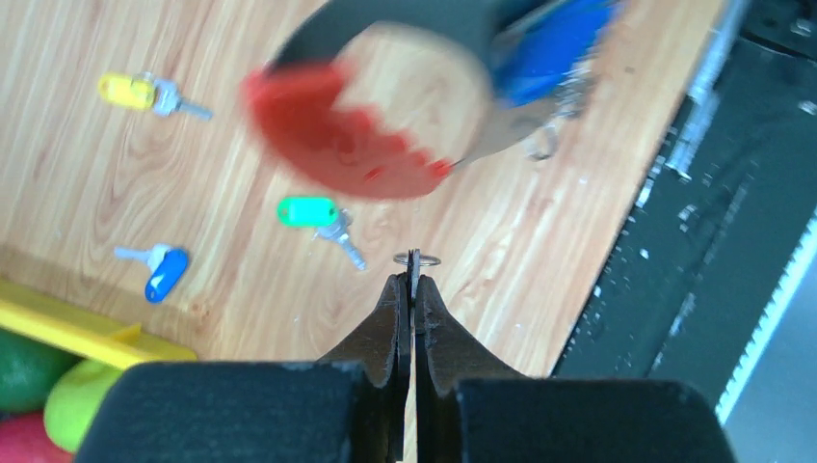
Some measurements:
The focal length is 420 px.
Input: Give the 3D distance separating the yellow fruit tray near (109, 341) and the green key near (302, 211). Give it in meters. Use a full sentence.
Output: Between the yellow fruit tray near (109, 341) and the green key near (302, 211), the distance is 0.157 m.
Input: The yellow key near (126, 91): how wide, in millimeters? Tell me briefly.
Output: The yellow key near (126, 91) measures 25 mm across.
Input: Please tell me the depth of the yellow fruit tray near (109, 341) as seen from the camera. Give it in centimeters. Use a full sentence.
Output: Seen from the camera, the yellow fruit tray near (109, 341) lies at a depth of 28.3 cm.
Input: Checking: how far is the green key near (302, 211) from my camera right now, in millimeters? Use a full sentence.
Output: The camera is separated from the green key near (302, 211) by 317 mm.
